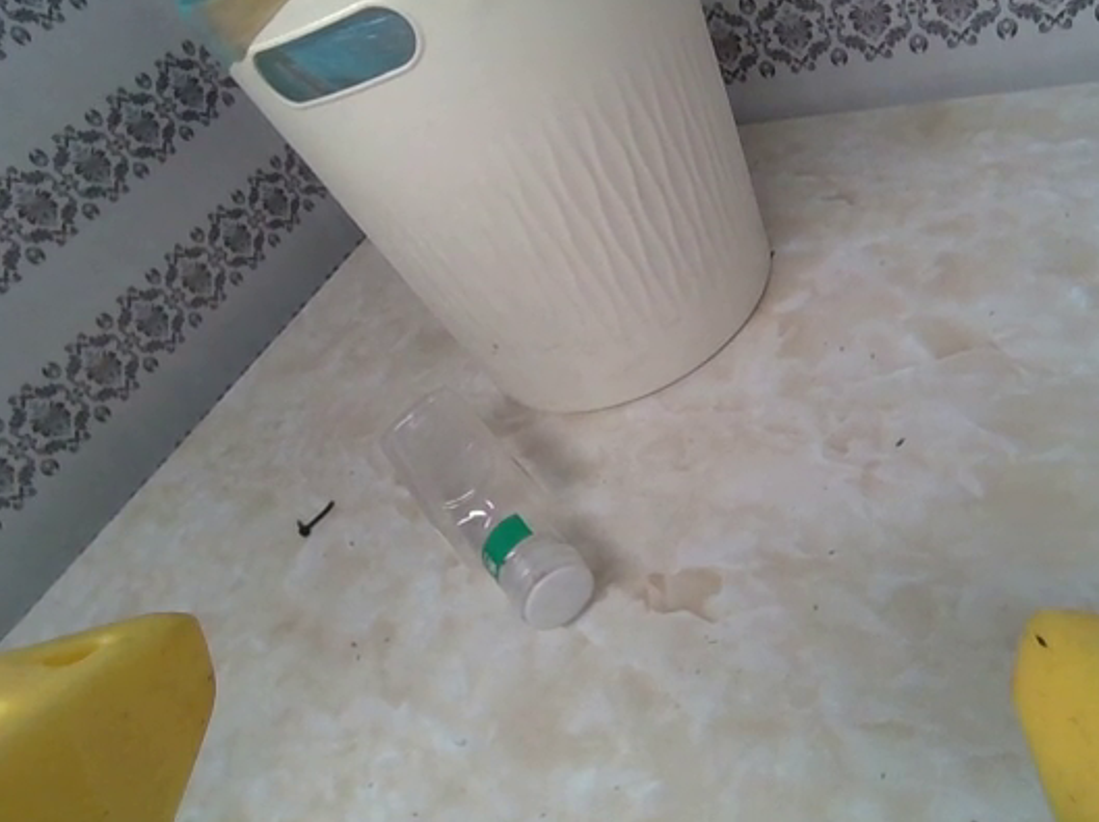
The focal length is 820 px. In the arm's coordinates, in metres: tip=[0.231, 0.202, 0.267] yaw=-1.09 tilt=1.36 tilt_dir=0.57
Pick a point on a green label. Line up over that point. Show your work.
Green label: at (512, 532)
Where the gripper would land: below the picture
Error right in the picture ≈ -0.141 m
Error up in the picture ≈ 0.209 m
Picture right, in the arm's axes = (cos(yaw), sin(yaw)) = (cos(-1.09), sin(-1.09)) = (0.462, -0.887)
Picture up, in the arm's axes = (-sin(yaw), cos(yaw)) = (0.887, 0.462)
Move = error right × picture right + error up × picture up = -0.141 × (0.462, -0.887) + 0.209 × (0.887, 0.462) = (0.120, 0.222) m
Goal = tip + move = (0.231, 0.202) + (0.120, 0.222) = (0.351, 0.424) m
Distance to move = √(0.120² + 0.222²) = 0.252 m
Already lined up (within 0.02 m)? 0.252 ≥ 0.02, so no
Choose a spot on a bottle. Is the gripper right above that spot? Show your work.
Bottle: at (474, 492)
Where the gripper would land: below the picture
Error right in the picture ≈ -0.163 m
Error up in the picture ≈ 0.237 m
Picture right, in the arm's axes = (cos(yaw), sin(yaw)) = (cos(-1.09), sin(-1.09)) = (0.462, -0.887)
Picture up, in the arm's axes = (-sin(yaw), cos(yaw)) = (0.887, 0.462)
Move = error right × picture right + error up × picture up = -0.163 × (0.462, -0.887) + 0.237 × (0.887, 0.462) = (0.135, 0.254) m
Goal = tip + move = (0.231, 0.202) + (0.135, 0.254) = (0.366, 0.456) m
Distance to move = √(0.135² + 0.254²) = 0.288 m
Lined up (within 0.02 m)? 0.288 ≥ 0.02, so no
